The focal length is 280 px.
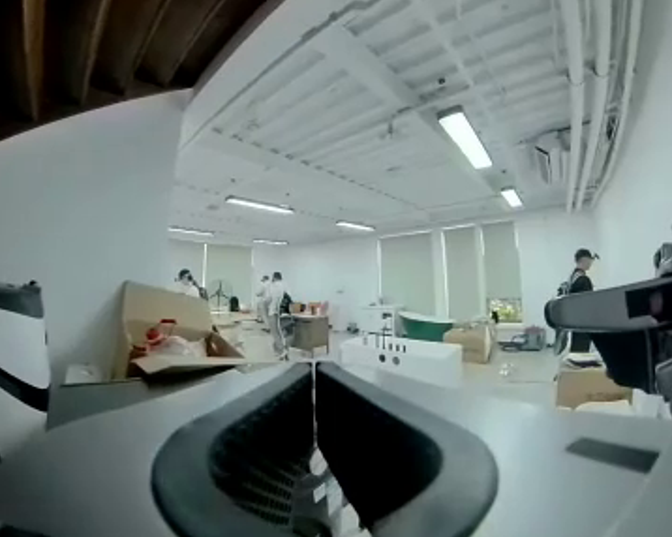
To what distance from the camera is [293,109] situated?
84.17 inches

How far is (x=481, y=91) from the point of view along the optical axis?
1865 millimetres

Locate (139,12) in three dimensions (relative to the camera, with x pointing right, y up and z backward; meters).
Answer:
(-0.777, 1.016, -0.700)

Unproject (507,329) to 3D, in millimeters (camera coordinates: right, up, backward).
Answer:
(3144, -1174, -4906)

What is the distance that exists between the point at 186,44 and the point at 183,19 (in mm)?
172

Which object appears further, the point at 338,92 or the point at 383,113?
the point at 383,113

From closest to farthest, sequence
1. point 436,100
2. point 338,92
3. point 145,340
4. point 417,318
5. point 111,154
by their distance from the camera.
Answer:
point 145,340 < point 111,154 < point 436,100 < point 338,92 < point 417,318

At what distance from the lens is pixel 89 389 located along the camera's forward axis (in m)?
0.592

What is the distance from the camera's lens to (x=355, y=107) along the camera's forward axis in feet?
7.047

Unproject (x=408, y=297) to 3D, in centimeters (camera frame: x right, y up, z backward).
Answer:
(151.8, -62.5, -598.7)

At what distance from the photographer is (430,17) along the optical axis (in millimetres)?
1009

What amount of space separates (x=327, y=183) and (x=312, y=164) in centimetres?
42.1

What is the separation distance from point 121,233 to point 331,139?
212.4 cm

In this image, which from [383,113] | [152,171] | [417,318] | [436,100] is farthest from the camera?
[417,318]

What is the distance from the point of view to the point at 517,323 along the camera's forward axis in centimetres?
483.2

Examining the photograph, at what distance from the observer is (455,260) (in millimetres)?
5555

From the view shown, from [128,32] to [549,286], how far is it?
19.947ft

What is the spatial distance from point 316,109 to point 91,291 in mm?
2117

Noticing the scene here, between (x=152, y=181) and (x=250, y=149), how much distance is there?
1431 mm

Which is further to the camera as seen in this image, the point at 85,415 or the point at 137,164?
the point at 137,164

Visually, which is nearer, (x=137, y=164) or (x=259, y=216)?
(x=137, y=164)

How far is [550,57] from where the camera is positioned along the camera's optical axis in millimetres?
1408

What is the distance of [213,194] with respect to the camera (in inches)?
149.49
